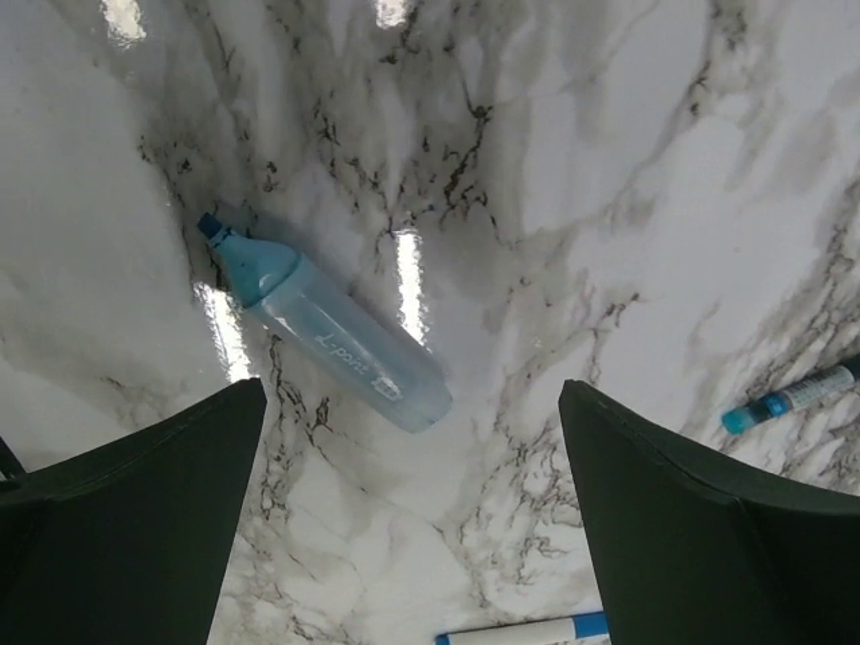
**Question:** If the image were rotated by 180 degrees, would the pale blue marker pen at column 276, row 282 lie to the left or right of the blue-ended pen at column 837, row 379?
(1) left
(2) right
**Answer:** 2

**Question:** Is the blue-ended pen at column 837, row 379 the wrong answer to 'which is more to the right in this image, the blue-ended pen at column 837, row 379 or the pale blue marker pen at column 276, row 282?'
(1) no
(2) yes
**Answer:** 1

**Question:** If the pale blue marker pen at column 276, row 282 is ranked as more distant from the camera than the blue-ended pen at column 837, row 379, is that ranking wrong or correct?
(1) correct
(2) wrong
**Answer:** 2

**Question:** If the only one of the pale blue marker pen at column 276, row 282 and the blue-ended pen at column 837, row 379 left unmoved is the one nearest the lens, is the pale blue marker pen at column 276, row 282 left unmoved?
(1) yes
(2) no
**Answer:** 1

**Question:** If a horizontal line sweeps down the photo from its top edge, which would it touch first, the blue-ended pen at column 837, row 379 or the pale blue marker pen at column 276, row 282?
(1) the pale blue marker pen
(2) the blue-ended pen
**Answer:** 1

